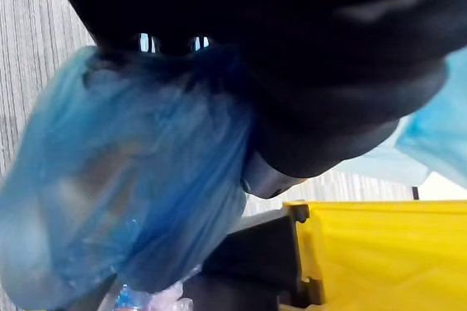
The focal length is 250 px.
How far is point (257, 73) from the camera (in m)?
0.071
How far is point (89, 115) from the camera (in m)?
0.076
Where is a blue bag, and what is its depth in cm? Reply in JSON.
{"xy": [121, 186], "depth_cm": 8.0}
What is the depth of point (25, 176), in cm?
8.2
